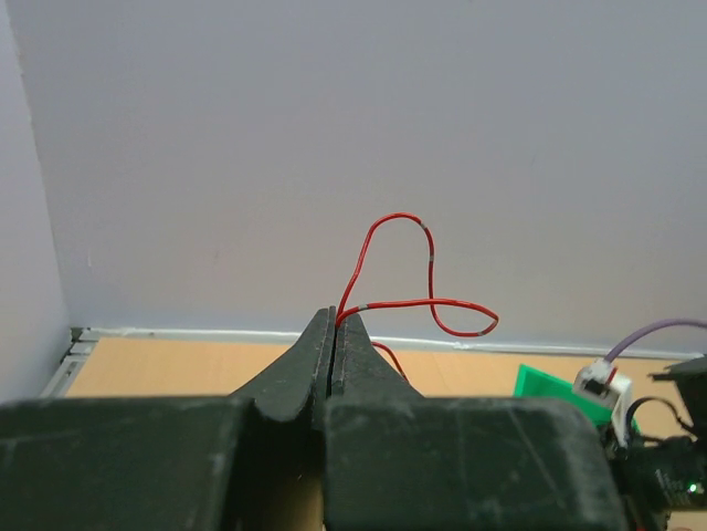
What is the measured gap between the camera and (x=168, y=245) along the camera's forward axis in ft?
1.986

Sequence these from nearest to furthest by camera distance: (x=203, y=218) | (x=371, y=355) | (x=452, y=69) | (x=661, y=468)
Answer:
(x=371, y=355) → (x=661, y=468) → (x=452, y=69) → (x=203, y=218)

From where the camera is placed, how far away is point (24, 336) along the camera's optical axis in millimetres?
522

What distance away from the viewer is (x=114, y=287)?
0.624 metres

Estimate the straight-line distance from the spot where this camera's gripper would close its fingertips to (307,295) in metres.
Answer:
0.530

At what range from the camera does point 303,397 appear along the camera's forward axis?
0.076 m

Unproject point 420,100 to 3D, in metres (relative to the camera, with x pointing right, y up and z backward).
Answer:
(0.082, 0.221, -0.555)

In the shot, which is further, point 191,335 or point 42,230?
point 191,335

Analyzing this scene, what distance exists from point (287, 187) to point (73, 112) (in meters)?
0.266

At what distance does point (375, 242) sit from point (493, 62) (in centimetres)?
28.4

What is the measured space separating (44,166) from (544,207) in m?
0.685

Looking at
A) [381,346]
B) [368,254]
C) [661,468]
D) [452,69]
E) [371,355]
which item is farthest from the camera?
[381,346]

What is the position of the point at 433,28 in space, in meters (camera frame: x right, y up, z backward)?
(0.093, 0.293, -0.516)

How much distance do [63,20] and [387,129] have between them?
0.382 m

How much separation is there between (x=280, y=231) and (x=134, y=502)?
0.600m

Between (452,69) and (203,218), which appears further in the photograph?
(203,218)

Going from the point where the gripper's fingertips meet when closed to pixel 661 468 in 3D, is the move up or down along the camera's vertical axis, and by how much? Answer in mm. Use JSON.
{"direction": "down", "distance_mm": 158}

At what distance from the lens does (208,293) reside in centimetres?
65.0

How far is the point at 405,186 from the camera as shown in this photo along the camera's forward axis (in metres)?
0.609

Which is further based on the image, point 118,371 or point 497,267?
point 497,267

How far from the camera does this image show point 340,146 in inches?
22.45

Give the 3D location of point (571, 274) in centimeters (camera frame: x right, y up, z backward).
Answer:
(36.2, -0.5, -72.4)

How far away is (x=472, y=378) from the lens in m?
0.668

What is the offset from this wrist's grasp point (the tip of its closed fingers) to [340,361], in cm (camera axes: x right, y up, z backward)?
(0.2, -0.4, 5.2)

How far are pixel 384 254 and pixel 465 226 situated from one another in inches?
5.08

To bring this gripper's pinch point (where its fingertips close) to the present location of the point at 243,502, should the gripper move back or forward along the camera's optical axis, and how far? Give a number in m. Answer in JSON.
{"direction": "back", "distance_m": 0.108}

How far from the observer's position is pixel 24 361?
1.723ft
